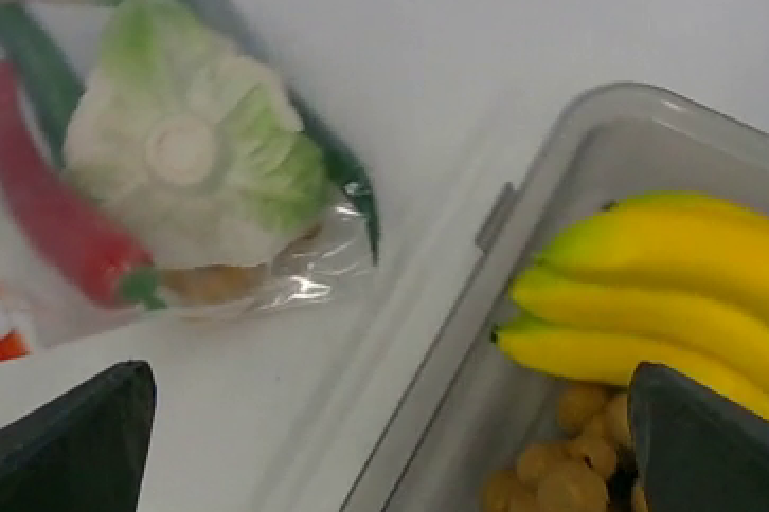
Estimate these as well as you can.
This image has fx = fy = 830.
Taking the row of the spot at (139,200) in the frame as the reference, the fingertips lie below it.
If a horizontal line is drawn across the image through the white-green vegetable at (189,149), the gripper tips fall below it.
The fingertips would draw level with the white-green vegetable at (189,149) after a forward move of 200 millimetres.
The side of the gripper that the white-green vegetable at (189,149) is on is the left.
